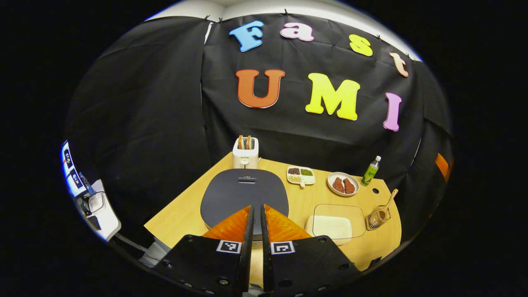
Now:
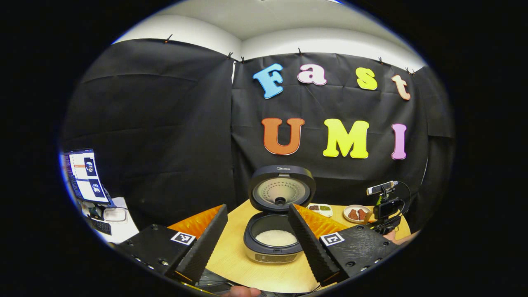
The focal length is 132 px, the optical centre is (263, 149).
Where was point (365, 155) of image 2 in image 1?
[354, 117]
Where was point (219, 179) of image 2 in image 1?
[191, 140]
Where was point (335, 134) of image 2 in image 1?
[320, 89]
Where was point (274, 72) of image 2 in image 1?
[254, 28]
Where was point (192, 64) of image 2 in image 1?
[162, 27]
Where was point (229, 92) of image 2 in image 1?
[201, 48]
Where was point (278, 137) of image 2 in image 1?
[254, 88]
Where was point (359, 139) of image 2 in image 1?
[348, 98]
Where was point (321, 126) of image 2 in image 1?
[304, 79]
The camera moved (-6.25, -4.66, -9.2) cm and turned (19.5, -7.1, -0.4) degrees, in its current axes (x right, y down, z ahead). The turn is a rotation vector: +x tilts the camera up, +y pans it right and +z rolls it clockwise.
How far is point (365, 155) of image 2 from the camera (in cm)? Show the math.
Same point in image 1: (354, 117)
Lens distortion: too large to triangulate
Estimated depth ≈ 69.9 cm
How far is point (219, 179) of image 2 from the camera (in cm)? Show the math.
Same point in image 1: (191, 140)
Lens distortion: too large to triangulate
Estimated depth ≈ 93.5 cm
